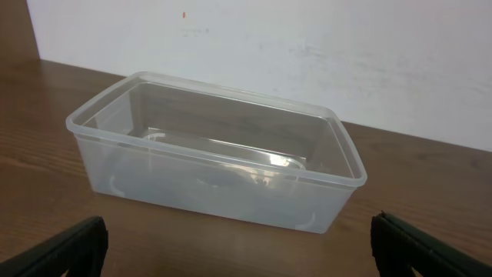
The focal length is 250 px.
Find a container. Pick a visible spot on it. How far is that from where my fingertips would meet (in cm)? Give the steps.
Where the fingertips would meet: pixel (245, 227), depth ~ 9.5 cm
Container: pixel (207, 170), depth ~ 25.8 cm
Ahead = object depth - fingertip depth = 25.8 - 9.5 = 16.3 cm
Right of the fingertips ~ -4.0 cm
Down from the fingertips ~ -0.2 cm
Straight-line distance = sqrt(ahead**2 + right**2 + down**2) = sqrt(16.3**2 + (-4.0)**2 + (-0.2)**2) = 16.8 cm
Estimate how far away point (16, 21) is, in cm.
53.4
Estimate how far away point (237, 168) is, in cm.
25.3
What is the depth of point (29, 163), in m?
0.316
